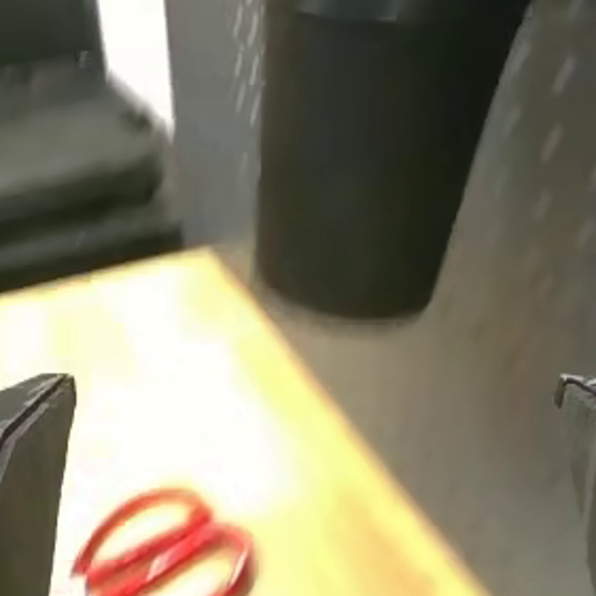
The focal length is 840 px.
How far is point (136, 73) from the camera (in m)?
1.310
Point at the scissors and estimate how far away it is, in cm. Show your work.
Location: (102, 590)
Edges: (73, 565), (253, 550)
Size in the image = √((253 - 73)² + (565 - 550)²) = 181 px
Real size ≈ 9.5 cm
Depth = focal length · real size / size in the image = 840 · 9.5 / 181 = 44.1 cm
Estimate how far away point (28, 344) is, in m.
0.614
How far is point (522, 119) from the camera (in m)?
0.305
